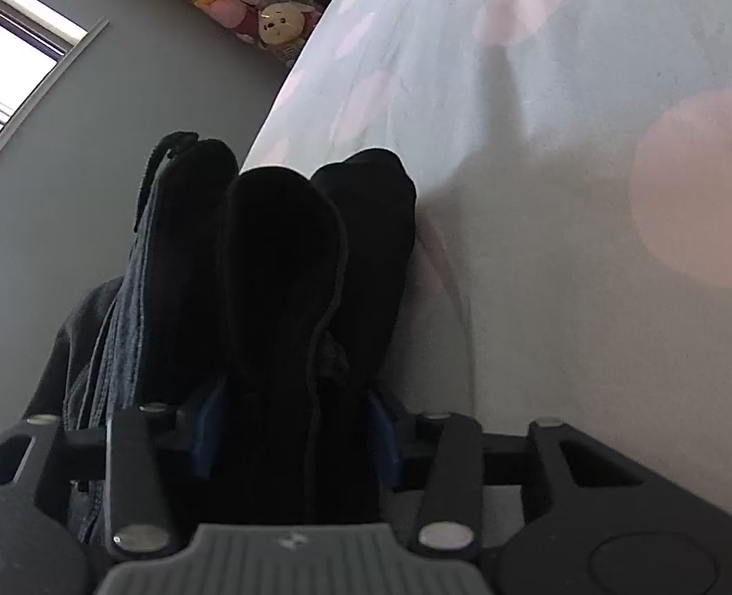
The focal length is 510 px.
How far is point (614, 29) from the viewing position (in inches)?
7.23

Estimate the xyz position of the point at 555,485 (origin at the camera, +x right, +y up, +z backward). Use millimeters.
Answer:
(29, -29, -70)

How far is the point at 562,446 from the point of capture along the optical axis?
85 millimetres

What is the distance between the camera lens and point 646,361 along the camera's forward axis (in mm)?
120

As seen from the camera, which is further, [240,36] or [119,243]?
[240,36]

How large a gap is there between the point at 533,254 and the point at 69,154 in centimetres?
131.6

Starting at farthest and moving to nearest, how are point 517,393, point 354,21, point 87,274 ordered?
point 87,274, point 354,21, point 517,393

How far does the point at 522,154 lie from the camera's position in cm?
19.4

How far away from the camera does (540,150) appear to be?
0.613ft

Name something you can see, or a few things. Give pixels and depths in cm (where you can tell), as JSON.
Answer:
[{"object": "bed", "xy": [615, 43], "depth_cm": 18.0}, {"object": "black clothes", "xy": [285, 271]}]

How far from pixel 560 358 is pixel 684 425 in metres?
0.045

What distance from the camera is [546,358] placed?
145 mm

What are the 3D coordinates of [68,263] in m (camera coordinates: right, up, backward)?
(-0.723, 0.075, -1.094)

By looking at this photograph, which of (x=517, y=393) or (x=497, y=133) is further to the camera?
(x=497, y=133)

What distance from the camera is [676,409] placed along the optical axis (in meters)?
0.107

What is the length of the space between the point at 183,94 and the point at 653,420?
1.551 m

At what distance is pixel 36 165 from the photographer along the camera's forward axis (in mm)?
1068

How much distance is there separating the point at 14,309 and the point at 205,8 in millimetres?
1106
